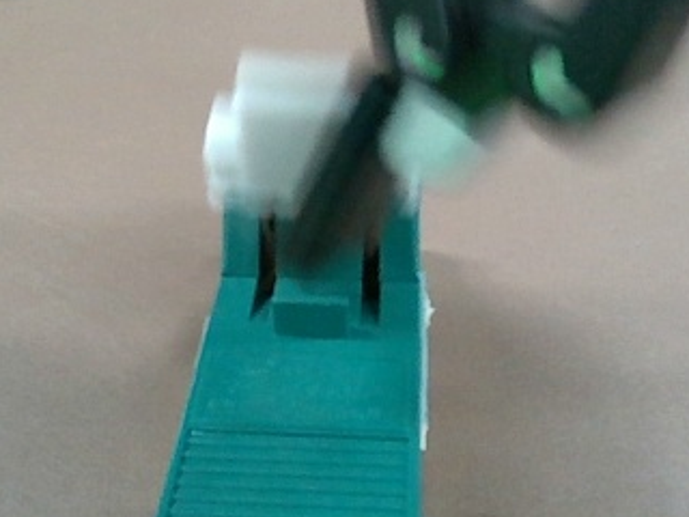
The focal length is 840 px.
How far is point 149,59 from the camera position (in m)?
0.331

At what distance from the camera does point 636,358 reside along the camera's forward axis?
203 millimetres

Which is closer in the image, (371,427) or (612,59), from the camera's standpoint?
(612,59)

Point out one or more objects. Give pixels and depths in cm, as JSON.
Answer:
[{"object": "white lever", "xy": [274, 136], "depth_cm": 14.8}, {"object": "switch", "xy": [296, 466], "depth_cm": 13.9}]

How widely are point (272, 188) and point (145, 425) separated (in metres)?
0.067

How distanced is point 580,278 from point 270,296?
0.316 ft

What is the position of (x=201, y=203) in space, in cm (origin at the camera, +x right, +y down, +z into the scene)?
(-4.3, -1.6, 25.4)

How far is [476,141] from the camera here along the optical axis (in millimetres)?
133

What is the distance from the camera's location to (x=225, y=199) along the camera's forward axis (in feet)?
0.553

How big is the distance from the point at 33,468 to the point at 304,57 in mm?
206

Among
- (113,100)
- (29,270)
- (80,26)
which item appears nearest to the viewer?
(29,270)

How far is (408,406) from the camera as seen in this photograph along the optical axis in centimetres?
14.8

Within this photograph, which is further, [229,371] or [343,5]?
[343,5]

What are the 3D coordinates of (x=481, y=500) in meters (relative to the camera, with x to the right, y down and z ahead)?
(0.028, 0.050, 0.170)

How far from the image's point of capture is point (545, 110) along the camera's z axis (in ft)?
0.380

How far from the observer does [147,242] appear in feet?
0.781

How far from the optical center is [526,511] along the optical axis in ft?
0.550

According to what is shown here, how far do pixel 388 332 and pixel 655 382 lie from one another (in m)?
0.075
